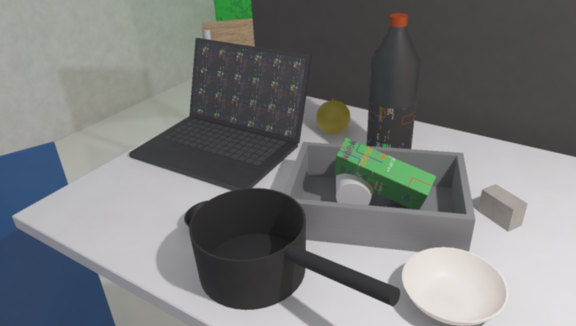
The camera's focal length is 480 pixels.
Weighing the bowl seen at column 455, row 286 against the laptop seen at column 235, row 116 for camera distance, the nearer is the bowl.
Relative to the camera, the spot at column 229, row 30 sits at a depth of 218 centimetres.
The Euclidean distance from the laptop seen at column 235, row 116 to the bowl seen at column 455, row 286 measures 64 centimetres.
Of the spot at column 264, row 151 and the box seen at column 384, row 173, the shallower in depth is the box seen at column 384, row 173.
distance from the block seen at column 502, row 207 to the box seen at column 384, row 173 is roughly 21 centimetres
The camera sees the block seen at column 502, row 207 at a depth of 80 centimetres.
